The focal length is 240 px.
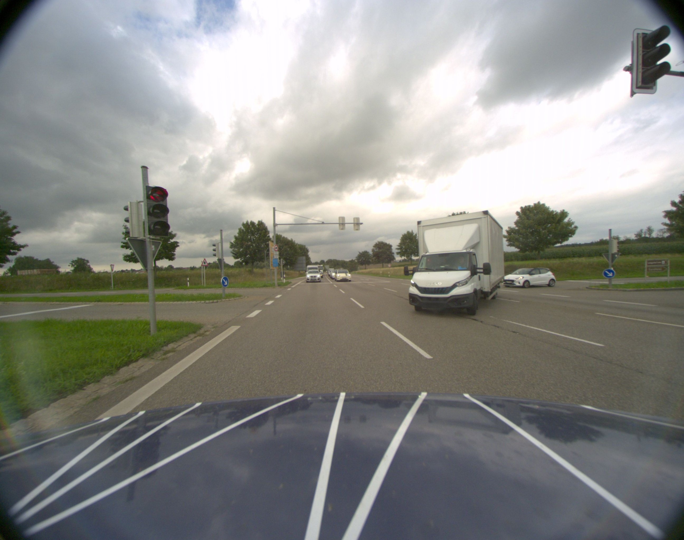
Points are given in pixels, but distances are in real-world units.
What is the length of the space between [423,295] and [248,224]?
4279 cm

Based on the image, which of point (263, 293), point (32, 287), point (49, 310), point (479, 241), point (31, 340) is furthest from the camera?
point (32, 287)

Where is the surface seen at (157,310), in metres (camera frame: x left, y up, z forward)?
(8.24, -1.67, 10.68)

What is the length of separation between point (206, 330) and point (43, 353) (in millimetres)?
2940

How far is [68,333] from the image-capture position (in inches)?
228

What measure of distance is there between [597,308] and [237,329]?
510 inches

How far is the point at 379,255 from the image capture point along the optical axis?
7996 centimetres

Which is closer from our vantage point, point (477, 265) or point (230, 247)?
point (477, 265)

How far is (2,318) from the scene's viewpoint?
9281 mm

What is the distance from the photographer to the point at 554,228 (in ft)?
113

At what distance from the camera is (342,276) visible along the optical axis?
3036 centimetres

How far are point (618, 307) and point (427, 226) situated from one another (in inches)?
320

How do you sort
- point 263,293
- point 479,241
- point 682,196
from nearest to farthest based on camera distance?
point 479,241
point 263,293
point 682,196

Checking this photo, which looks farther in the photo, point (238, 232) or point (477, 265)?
point (238, 232)

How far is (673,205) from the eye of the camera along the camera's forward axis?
31.8 meters

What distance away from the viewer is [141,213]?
5374mm

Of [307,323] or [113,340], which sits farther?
[307,323]

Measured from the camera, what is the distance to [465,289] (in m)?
7.62

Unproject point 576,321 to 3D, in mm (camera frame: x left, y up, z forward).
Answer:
(-7018, -1452, 7231)

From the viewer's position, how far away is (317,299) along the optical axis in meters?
13.2

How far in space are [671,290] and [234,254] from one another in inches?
2043

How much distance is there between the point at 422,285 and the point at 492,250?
3.45 meters

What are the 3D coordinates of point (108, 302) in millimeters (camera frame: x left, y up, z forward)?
(12170, -1524, 12429)
